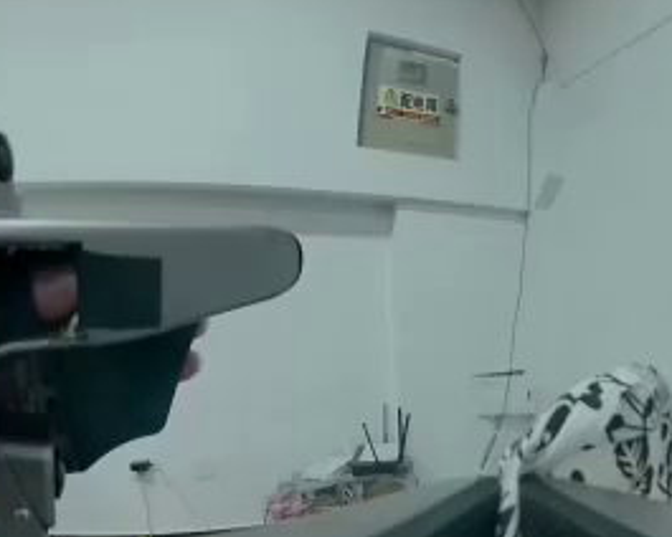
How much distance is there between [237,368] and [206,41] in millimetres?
1371

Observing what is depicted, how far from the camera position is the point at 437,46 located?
5.694 ft

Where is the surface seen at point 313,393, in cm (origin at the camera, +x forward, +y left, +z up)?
(165.4, 11.4, -52.5)

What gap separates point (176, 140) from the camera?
5.288 ft

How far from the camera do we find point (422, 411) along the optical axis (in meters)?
1.62

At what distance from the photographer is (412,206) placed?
1.70 meters

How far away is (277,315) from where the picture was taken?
66.18 inches

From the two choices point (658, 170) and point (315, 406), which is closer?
point (658, 170)

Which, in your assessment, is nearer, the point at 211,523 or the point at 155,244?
the point at 155,244

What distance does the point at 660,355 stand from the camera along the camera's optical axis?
1.00m

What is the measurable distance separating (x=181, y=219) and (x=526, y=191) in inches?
61.47

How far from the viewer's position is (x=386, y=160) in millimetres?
1664

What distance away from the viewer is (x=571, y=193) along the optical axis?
155.2cm

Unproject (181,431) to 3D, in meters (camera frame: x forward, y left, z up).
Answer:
(1.600, 0.668, -0.645)

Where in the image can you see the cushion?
(609,419)

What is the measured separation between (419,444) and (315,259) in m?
0.93

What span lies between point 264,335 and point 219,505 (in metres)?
0.76
